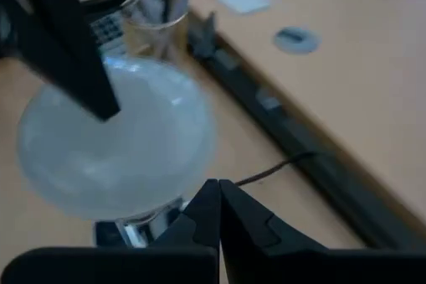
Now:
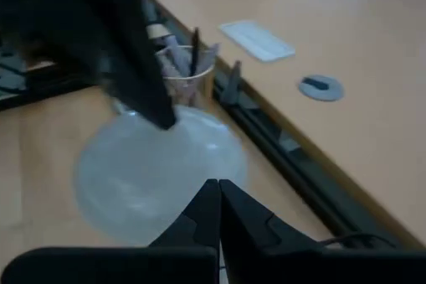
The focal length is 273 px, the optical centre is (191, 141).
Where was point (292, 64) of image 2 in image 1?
[268, 16]
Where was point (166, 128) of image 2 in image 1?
moved
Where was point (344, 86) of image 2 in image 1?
[319, 39]
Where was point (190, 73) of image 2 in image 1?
[162, 20]
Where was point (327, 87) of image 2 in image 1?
[301, 40]
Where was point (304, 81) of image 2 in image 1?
[279, 34]
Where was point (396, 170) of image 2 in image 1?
[364, 118]
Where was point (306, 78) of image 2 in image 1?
[282, 30]
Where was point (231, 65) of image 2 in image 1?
[205, 16]
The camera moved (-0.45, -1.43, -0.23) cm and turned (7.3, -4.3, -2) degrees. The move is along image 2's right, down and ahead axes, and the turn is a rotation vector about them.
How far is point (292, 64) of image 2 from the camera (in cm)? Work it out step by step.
Match in image 1: (268, 16)
Lens distortion: small
Without the rotation = (268, 16) rotated by (-7.3, 4.3, 2) degrees = (290, 57)
Parallax in y = 57 − 64 = -7 px, too small to triangulate
Estimated depth ≈ 51.2 cm
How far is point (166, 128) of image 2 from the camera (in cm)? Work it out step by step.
Match in image 1: it moved, so can't triangulate
Estimated depth ≈ 14.8 cm
